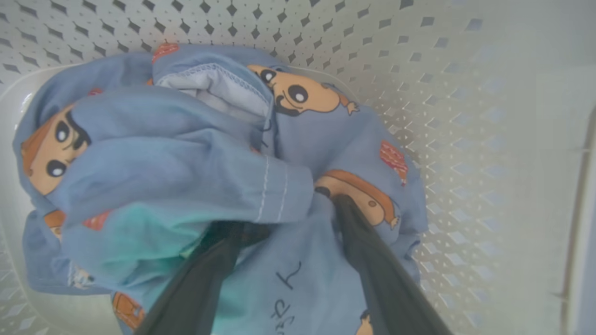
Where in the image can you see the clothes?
[186, 154]

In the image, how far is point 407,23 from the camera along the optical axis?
150 millimetres
